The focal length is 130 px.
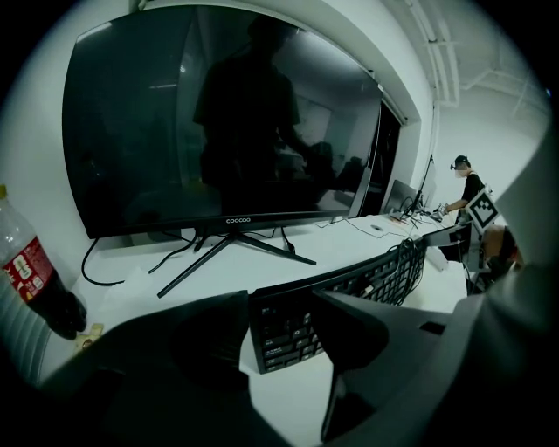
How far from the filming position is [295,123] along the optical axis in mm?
186

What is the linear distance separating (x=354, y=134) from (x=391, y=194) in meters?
0.769

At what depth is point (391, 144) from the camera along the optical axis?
109.8 cm

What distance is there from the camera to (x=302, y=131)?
0.197 metres

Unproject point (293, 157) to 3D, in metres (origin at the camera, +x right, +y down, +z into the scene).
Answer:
(0.024, -0.117, 0.217)

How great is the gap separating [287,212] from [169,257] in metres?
0.298

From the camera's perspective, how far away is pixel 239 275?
25.6 centimetres

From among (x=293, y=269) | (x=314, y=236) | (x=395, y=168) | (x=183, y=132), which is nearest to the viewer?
(x=183, y=132)

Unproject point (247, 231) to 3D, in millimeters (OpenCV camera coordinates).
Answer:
(-100, 25, 408)

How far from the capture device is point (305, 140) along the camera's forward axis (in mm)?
208

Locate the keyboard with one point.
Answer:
[376, 278]

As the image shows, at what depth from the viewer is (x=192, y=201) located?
0.188 metres

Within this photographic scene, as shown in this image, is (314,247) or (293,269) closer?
(293,269)

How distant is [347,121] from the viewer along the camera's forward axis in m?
0.212

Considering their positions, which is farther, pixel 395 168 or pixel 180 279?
pixel 395 168

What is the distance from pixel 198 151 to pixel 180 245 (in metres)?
0.255

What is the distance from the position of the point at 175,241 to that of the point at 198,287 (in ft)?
0.576

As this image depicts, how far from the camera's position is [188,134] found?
139 mm
